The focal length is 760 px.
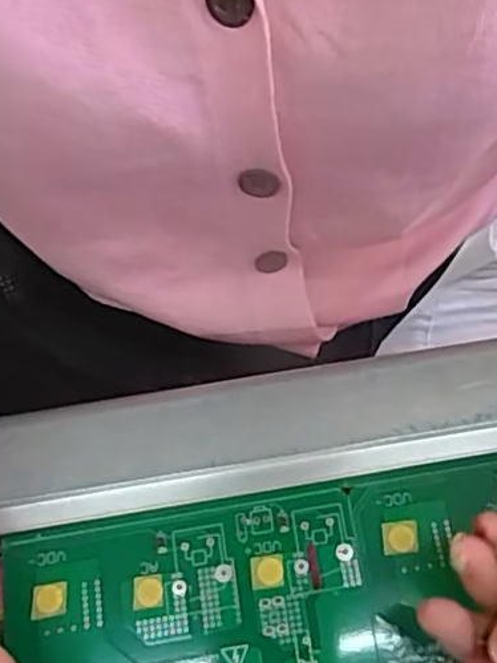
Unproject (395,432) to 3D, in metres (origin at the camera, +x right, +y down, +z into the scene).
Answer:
(0.060, 0.041, 0.303)

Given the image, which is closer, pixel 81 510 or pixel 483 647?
pixel 483 647

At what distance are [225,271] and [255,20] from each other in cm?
13.4

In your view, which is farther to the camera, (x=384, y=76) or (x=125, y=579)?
(x=125, y=579)

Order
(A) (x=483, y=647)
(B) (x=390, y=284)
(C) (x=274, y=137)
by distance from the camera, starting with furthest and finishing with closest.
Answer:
(B) (x=390, y=284)
(C) (x=274, y=137)
(A) (x=483, y=647)

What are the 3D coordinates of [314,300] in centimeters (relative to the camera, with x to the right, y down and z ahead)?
(3.3, -1.5, 36.3)

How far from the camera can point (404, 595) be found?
11.37 inches

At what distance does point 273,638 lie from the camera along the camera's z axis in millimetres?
286

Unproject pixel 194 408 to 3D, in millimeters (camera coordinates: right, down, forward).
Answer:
(-21, 32, 311)

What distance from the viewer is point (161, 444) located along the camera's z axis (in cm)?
30.8

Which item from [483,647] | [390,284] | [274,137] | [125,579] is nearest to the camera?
[483,647]

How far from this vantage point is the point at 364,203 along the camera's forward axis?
301 mm

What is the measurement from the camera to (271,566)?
0.974 ft

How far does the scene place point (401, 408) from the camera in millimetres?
305

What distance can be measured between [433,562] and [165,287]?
0.167 m

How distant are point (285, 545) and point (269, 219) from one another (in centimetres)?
13.1

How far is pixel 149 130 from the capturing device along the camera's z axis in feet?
0.854

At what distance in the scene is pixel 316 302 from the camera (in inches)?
14.33

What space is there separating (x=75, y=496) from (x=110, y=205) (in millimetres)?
116

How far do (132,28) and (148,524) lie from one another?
0.184 meters

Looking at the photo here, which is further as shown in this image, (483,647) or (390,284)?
(390,284)

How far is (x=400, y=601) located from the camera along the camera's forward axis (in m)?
0.288

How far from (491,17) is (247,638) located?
0.232 meters
